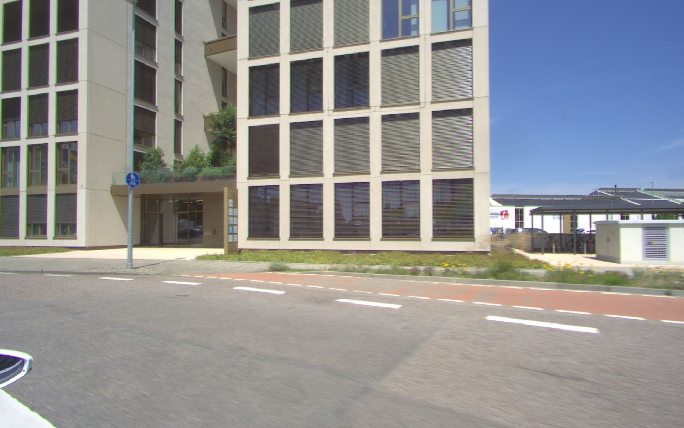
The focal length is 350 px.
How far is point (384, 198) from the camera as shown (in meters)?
19.3

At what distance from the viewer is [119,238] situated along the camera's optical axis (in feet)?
86.4

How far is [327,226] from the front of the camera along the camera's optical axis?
19.8m

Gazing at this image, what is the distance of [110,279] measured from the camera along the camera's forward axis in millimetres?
10434

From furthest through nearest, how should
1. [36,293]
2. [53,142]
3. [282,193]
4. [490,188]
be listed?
[53,142]
[282,193]
[490,188]
[36,293]

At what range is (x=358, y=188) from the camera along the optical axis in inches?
773

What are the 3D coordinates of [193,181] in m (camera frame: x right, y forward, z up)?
(-10.29, 24.15, 2.56)

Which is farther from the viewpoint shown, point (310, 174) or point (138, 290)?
point (310, 174)

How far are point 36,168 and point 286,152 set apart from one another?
20199 millimetres

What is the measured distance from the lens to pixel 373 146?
19273mm

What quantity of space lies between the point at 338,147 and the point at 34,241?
23512mm

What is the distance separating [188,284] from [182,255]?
1073 cm

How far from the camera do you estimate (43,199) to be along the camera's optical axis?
25629 millimetres

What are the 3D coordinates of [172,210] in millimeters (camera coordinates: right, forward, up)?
(-13360, 27535, 777)

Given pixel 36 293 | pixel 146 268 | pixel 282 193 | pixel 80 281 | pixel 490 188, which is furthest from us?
pixel 282 193

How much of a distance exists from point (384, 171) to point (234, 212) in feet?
27.3

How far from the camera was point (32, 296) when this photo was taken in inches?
292

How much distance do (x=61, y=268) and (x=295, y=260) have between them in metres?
8.88

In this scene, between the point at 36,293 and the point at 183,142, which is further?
the point at 183,142

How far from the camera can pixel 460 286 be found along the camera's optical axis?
8796mm

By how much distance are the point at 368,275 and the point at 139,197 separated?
24.1 m

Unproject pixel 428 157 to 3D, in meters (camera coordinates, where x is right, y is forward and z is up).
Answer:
(4.55, 18.53, 3.21)
